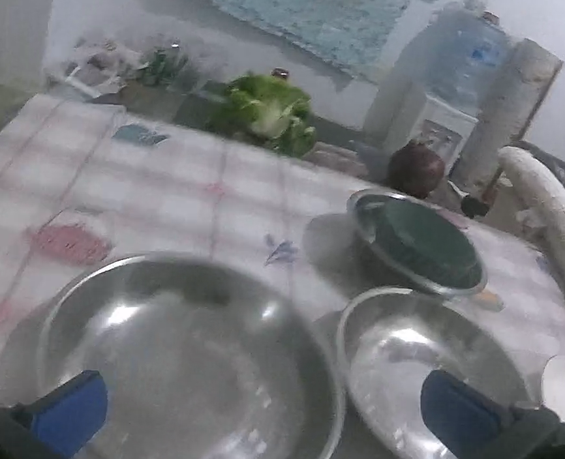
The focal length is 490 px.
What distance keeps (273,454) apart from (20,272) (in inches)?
8.85

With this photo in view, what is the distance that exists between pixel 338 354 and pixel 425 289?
141 millimetres

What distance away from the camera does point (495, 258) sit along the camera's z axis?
638 millimetres

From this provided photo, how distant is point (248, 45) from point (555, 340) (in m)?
1.88

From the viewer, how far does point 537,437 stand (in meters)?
0.08

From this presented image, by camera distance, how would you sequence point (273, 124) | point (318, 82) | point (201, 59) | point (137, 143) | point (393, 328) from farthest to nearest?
1. point (318, 82)
2. point (201, 59)
3. point (273, 124)
4. point (137, 143)
5. point (393, 328)

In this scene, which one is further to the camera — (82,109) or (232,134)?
(232,134)

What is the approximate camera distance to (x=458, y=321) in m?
0.43

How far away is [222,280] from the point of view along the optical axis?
1.139ft

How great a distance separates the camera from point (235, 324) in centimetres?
34.4

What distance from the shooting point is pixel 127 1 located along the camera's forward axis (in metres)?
1.93

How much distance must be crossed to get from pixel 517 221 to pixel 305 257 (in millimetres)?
593

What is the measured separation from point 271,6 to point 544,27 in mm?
1268

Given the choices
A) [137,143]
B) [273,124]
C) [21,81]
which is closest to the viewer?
[137,143]

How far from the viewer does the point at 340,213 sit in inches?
22.41

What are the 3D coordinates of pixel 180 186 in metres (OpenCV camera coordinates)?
(-0.106, -0.045, 0.497)

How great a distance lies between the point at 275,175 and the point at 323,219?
8.9 centimetres

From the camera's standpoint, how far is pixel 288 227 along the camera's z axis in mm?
505

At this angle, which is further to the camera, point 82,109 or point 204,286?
point 82,109

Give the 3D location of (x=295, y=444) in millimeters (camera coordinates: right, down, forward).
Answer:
(9, 136, 288)

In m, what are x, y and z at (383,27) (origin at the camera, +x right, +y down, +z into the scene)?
(0.450, -0.900, 1.997)

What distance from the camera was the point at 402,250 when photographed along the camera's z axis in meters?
0.45
